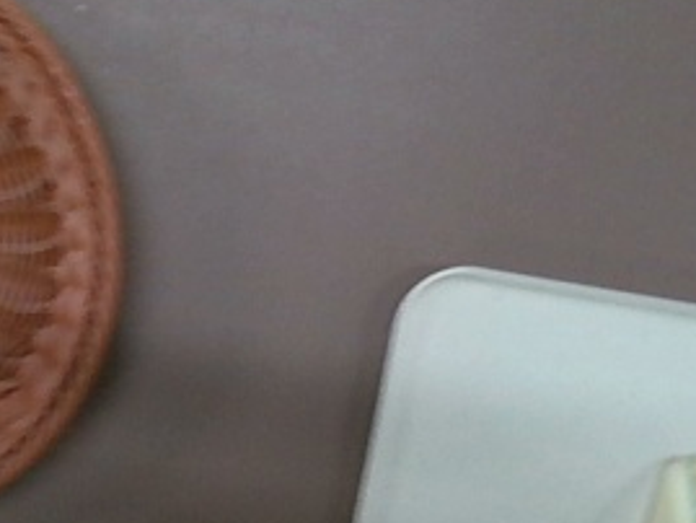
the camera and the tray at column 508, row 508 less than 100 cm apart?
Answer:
Yes
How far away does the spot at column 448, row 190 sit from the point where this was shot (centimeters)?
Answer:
53.4 cm
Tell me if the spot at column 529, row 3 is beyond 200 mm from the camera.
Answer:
Yes
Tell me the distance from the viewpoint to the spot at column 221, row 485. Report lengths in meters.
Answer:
0.538 m
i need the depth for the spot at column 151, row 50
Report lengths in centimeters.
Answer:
51.2 cm
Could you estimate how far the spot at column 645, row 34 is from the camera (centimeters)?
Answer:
53.6 cm
